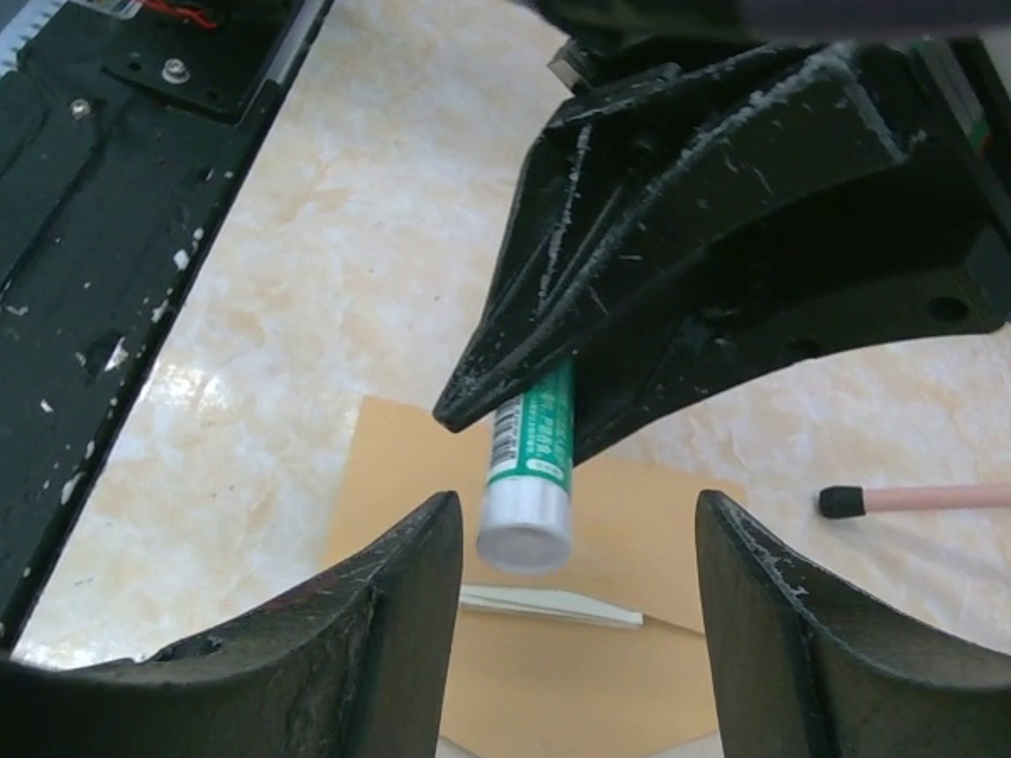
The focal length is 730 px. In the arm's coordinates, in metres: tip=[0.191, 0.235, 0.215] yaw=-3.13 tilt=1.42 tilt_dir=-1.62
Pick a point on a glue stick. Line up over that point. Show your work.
Glue stick: at (526, 525)
Where the gripper would land: (574, 516)
Offset right in the picture ≈ -0.011 m
Offset up in the picture ≈ -0.004 m
Picture right, in the arm's axes = (cos(yaw), sin(yaw)) = (cos(-3.13), sin(-3.13)) = (-1.000, -0.012)
Picture up, in the arm's axes = (-sin(yaw), cos(yaw)) = (0.012, -1.000)
Move = offset right · picture right + offset up · picture up = -0.011 · (-1.000, -0.012) + (-0.004) · (0.012, -1.000) = (0.011, 0.004) m
Target = tip + move = (0.191, 0.235) + (0.011, 0.004) = (0.202, 0.239) m
Length of the move = √(0.011² + 0.004²) = 0.012 m
Lined up to begin with (within 0.02 m)? 0.012 < 0.02, so yes
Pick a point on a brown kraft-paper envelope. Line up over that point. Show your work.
Brown kraft-paper envelope: at (575, 697)
Where the gripper would land: (574, 516)
Offset right in the picture ≈ 0.082 m
Offset up in the picture ≈ -0.001 m
Picture right, in the arm's axes = (cos(yaw), sin(yaw)) = (cos(-3.13), sin(-3.13)) = (-1.000, -0.012)
Picture up, in the arm's axes = (-sin(yaw), cos(yaw)) = (0.012, -1.000)
Move = offset right · picture right + offset up · picture up = 0.082 · (-1.000, -0.012) + (-0.001) · (0.012, -1.000) = (-0.082, 0.000) m
Target = tip + move = (0.191, 0.235) + (-0.082, 0.000) = (0.109, 0.235) m
Length of the move = √((-0.082)² + 0.000²) = 0.082 m
Lined up to begin with (within 0.02 m)? 0.082 ≥ 0.02, so no
